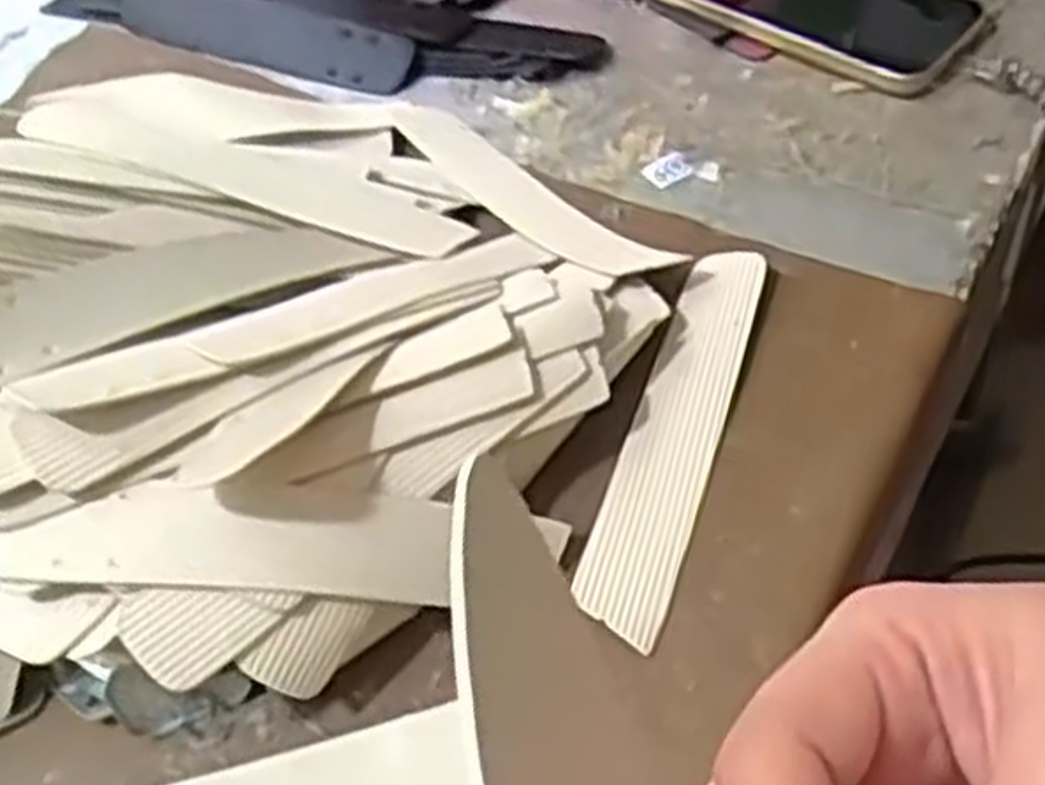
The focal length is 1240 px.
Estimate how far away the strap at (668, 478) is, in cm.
44.5
